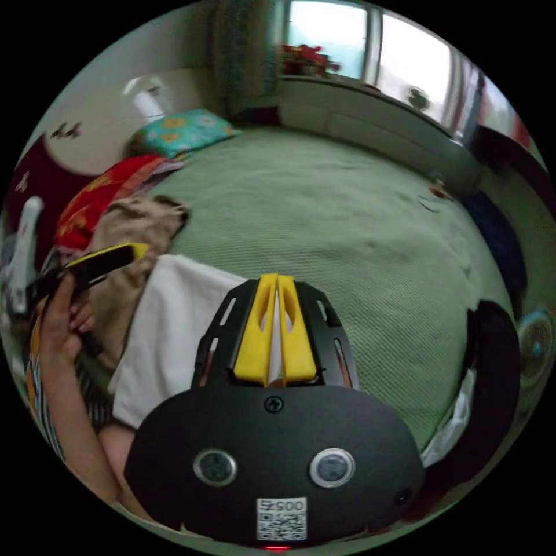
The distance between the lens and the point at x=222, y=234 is 31.9 cm.
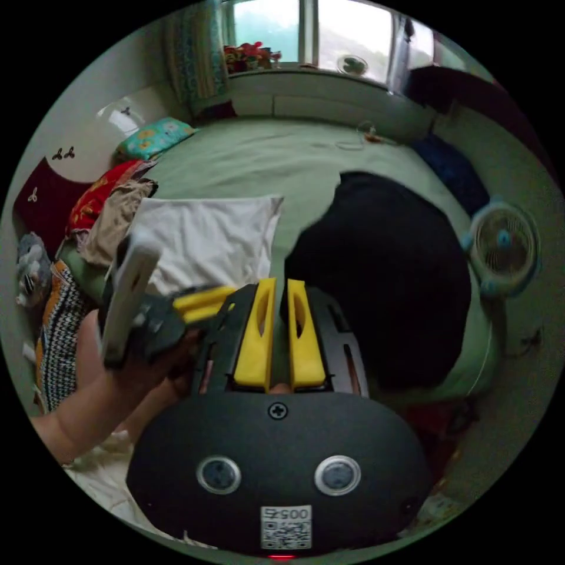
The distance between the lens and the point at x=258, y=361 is 6.7 cm.
